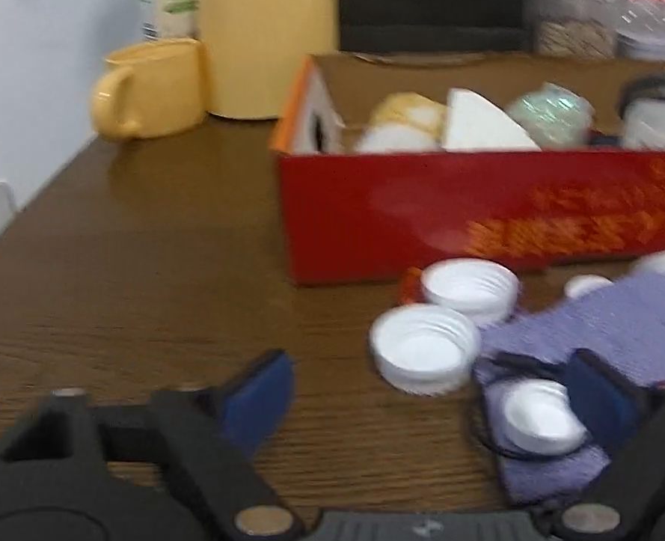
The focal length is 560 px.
Give the range difference of pixel (105, 295) relative to the small white cap at (542, 418). -> Around 11.4 cm.
How distant is the small white cap at (542, 418) from pixel (105, 295)? -> Around 22.8 cm.
Which object has the greater depth, pixel (583, 104) or pixel (57, 320)? -> Pixel (583, 104).
Estimate how far from the lens pixel (301, 5) is. -> Around 46.5 cm.
I need to know: is pixel (72, 344) over 15 cm from the camera? True or false? -> True.
